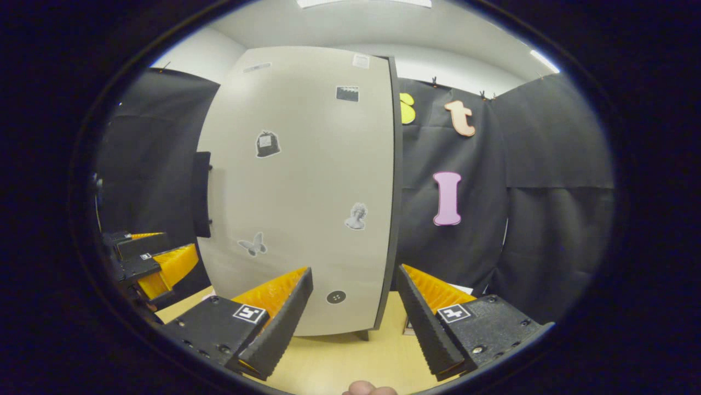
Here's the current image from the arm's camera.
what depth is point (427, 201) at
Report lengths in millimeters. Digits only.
834
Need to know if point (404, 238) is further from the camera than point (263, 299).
Yes
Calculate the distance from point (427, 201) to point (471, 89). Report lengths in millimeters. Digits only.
1024
